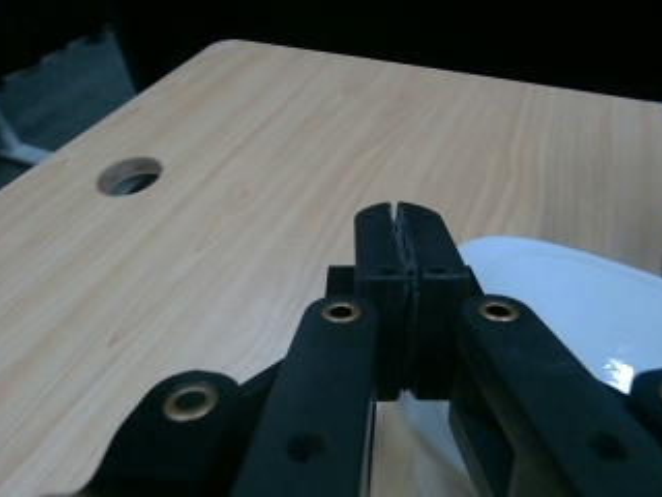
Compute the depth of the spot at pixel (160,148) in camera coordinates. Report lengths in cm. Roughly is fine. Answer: I'd estimate 38 cm.
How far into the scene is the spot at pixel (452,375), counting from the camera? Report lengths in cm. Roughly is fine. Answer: The depth is 8 cm.
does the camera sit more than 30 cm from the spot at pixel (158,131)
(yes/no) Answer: yes
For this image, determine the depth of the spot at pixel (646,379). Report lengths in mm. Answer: 58 mm.
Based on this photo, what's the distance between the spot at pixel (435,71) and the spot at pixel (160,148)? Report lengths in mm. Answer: Approximately 271 mm.
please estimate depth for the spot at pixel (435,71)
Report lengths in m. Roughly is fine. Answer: The spot at pixel (435,71) sits about 0.44 m away.
